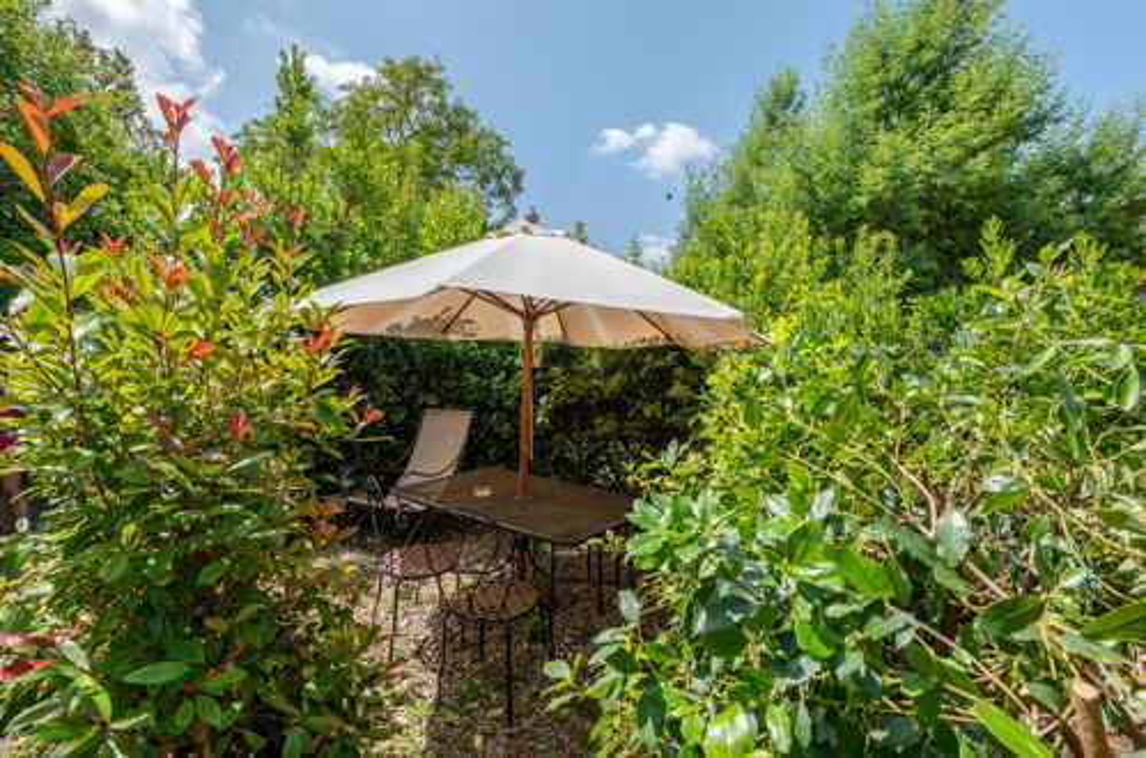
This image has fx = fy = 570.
The dark table top located at 529,511 lies at roughly 3.19 meters from the camera.
The depth of the chair seat located at 494,600 is 2.73 meters.
The distance between the lens and point 648,373 is 4.58 meters.
In the real scene, the dark table top located at 529,511 and point 648,373 are separated by 1.82 meters, point to point.
The estimated distance from the chair leg located at 508,674 to the chair seat located at 494,600 is 0.33 meters.
